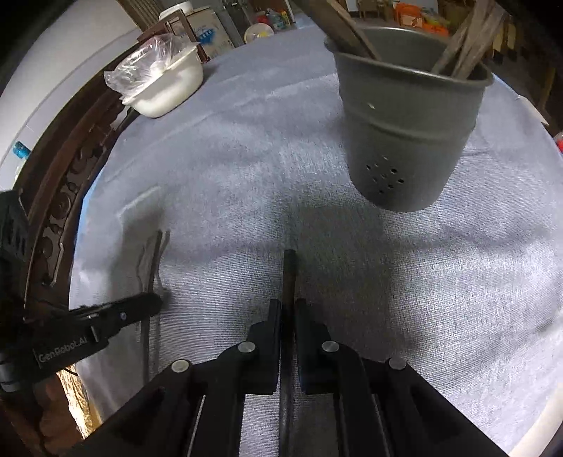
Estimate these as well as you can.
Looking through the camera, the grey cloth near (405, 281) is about 11.3 centimeters away.
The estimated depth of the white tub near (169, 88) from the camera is 26.0 centimeters.
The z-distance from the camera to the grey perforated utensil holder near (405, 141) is 7.4 centimeters.
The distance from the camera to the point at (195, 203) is 18.2 centimeters.
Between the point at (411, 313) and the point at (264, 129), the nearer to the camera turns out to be the point at (411, 313).
